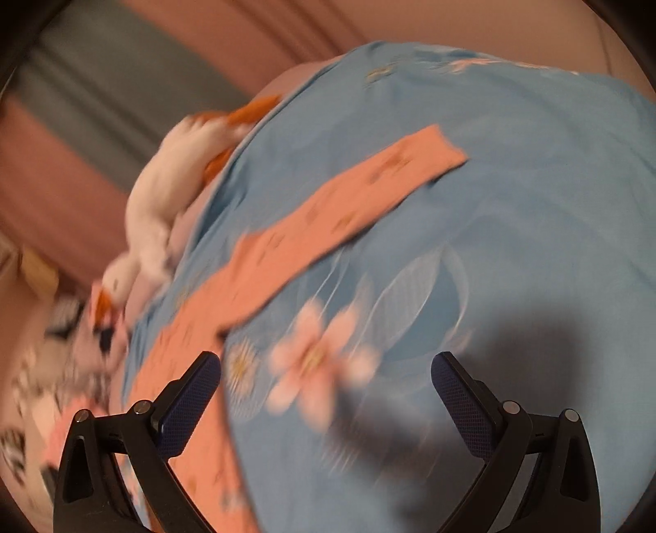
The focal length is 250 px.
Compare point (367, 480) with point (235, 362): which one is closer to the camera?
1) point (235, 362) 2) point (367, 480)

2

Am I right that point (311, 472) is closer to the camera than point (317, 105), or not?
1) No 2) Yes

2

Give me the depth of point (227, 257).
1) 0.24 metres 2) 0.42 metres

2

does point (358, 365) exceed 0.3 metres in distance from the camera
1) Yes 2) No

2

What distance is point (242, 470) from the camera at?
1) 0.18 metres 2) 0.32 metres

1

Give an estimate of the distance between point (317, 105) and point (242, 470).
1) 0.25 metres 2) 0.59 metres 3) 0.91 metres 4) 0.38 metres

2

